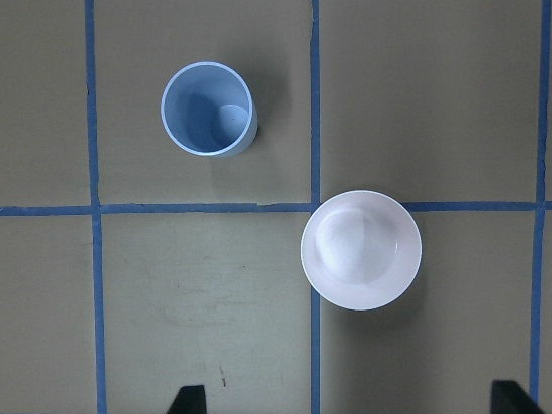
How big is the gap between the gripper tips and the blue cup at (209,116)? ~39.5 cm.
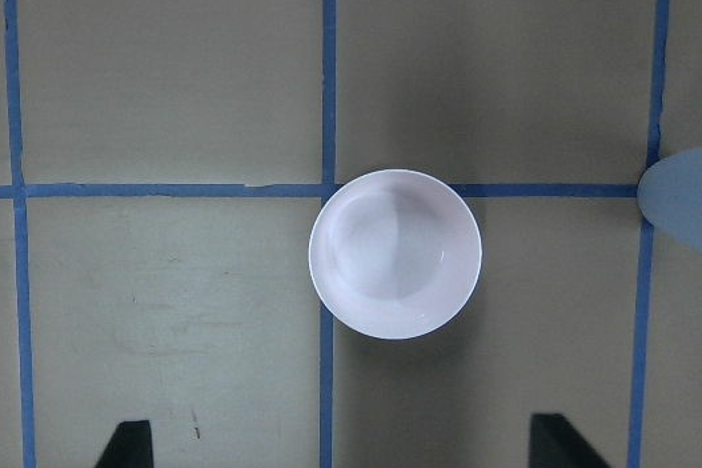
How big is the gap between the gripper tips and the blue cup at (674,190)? ~34.3 cm.
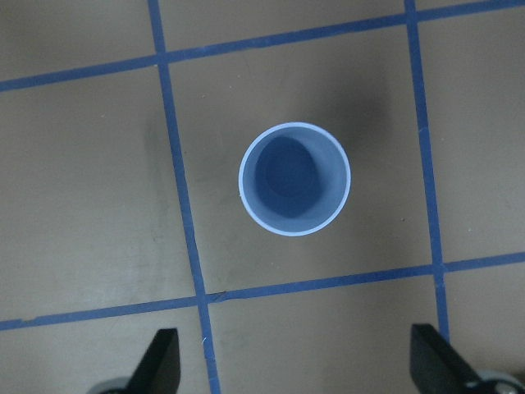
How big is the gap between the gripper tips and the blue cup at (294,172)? ~22.5 cm.
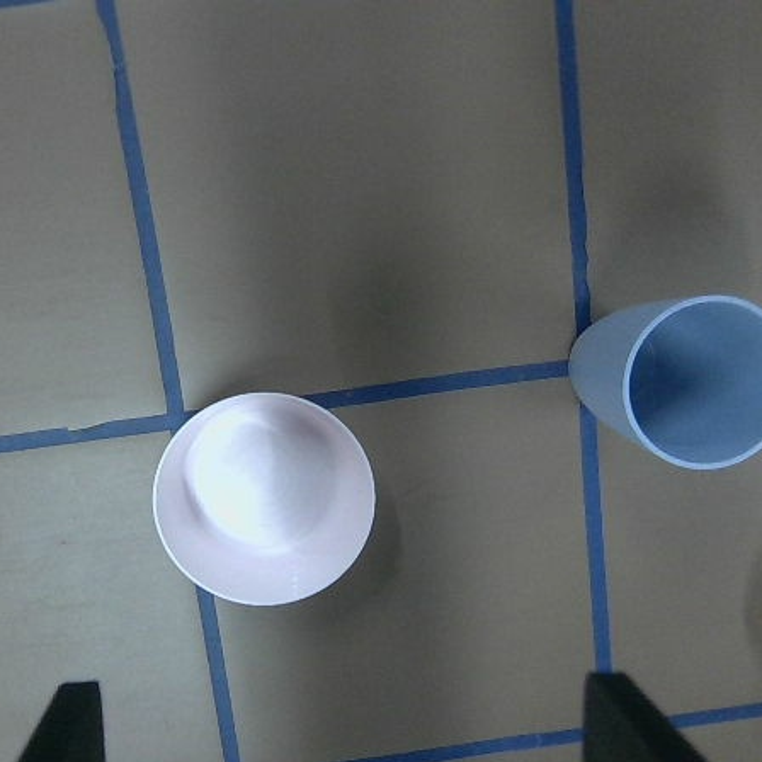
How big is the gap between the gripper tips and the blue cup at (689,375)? ~35.6 cm.
